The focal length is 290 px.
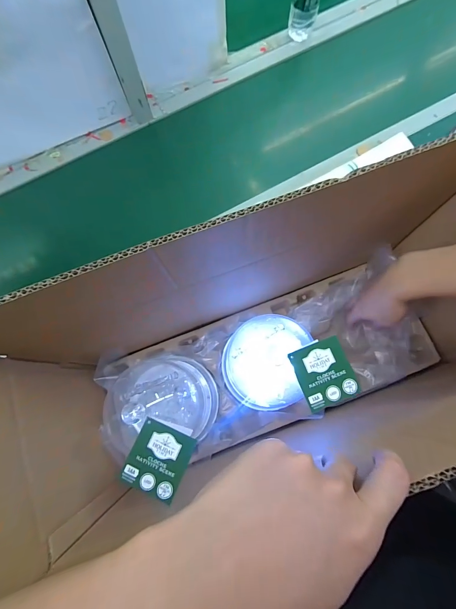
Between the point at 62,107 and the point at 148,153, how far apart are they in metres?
0.29

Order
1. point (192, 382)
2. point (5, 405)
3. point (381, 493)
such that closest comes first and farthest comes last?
point (381, 493)
point (5, 405)
point (192, 382)

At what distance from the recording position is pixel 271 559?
0.431ft

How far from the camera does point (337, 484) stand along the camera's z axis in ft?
0.50

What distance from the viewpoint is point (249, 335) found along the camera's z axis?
0.50m

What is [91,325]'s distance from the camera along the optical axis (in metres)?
0.43

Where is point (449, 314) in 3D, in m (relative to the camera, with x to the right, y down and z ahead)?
(0.342, 0.015, 0.443)

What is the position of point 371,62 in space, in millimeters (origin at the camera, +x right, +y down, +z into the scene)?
(401, -676, 802)

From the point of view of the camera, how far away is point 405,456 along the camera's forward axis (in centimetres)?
28.2

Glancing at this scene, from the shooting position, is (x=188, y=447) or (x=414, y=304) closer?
(x=188, y=447)

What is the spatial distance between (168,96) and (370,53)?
0.57 meters

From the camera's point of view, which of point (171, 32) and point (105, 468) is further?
point (171, 32)

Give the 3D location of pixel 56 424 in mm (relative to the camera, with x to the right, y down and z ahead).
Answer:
(-211, 148, 353)

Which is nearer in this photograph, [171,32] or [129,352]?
[129,352]

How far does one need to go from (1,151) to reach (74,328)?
0.55 m

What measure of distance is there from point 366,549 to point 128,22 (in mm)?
865

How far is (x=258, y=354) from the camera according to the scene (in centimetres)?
50.1

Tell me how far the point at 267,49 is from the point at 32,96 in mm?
595

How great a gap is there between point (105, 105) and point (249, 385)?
2.248 feet

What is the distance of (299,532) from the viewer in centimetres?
13.8

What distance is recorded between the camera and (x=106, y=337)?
1.475ft

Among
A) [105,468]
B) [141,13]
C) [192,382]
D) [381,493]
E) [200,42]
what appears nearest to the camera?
[381,493]

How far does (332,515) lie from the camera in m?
0.14
